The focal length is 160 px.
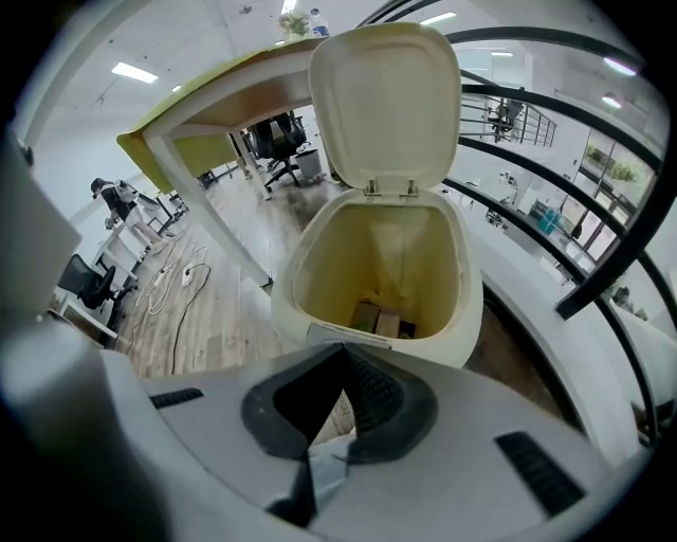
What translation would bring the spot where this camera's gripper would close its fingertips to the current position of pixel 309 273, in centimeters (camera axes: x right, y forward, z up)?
(-3.8, 10.9, 4.3)

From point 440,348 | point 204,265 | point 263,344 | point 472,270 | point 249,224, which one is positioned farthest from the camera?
point 249,224

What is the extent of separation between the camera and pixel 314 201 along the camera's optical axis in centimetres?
117.4

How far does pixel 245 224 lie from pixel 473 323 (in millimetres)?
1486

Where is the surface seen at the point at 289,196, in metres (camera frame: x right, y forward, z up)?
(-0.495, 1.369, 0.654)

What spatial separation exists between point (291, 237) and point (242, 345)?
24.93 inches

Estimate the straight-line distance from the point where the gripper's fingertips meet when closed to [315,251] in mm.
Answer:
144

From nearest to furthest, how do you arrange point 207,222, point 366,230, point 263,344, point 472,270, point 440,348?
point 440,348, point 472,270, point 366,230, point 207,222, point 263,344

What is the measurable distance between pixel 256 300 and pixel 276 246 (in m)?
0.36

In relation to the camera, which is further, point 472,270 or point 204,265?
point 204,265

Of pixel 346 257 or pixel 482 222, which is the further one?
pixel 482 222

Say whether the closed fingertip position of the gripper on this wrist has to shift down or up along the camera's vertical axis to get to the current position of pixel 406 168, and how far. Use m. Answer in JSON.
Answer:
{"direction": "up", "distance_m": 0.204}

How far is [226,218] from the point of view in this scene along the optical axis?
1.44m

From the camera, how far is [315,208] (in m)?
1.10

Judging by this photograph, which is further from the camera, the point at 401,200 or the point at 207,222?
the point at 207,222

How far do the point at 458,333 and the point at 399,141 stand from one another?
9.55 inches

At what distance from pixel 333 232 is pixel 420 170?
16.9 centimetres

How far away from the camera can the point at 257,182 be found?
1319mm

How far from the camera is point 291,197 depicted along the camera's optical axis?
134.3 centimetres

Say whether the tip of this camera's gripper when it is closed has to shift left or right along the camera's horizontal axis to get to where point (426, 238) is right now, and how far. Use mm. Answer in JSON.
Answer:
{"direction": "right", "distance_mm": 161}

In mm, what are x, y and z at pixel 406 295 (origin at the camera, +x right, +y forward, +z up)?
(187, 442, -85)

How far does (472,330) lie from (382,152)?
0.822 ft

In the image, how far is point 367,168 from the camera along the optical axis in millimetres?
235

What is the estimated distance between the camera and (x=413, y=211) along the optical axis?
0.808 ft

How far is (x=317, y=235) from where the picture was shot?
0.742ft

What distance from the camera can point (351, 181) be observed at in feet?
0.84

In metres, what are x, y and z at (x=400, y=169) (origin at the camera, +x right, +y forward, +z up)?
(0.090, 0.219, 0.152)
